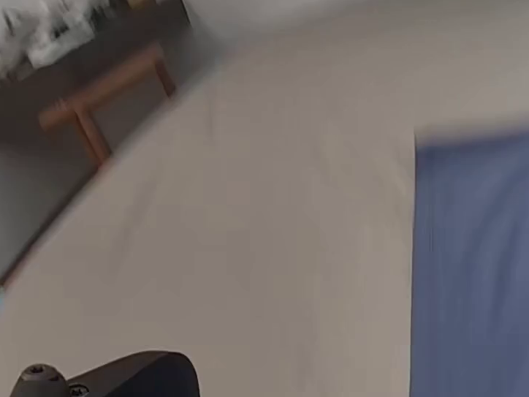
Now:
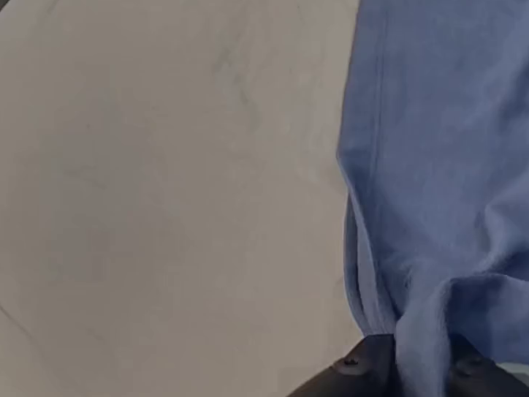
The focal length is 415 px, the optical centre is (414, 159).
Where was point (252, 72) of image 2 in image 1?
[329, 382]
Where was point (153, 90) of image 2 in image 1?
[242, 384]
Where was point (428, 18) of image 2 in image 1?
[467, 335]
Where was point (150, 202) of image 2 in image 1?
out of view
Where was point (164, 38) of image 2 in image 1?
[242, 331]
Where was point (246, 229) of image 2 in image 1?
out of view
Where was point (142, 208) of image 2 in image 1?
out of view
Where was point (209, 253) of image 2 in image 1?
out of view
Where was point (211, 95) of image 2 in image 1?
out of view
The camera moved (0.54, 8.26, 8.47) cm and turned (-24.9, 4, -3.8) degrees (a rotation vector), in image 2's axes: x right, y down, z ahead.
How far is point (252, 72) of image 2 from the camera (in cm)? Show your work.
Match in image 1: (329, 382)
Lens distortion: too large to triangulate
Depth by eye ≈ 23.4 cm
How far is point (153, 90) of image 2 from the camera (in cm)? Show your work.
Match in image 1: (242, 384)
Lens distortion: too large to triangulate
Depth by eye ≈ 24.0 cm
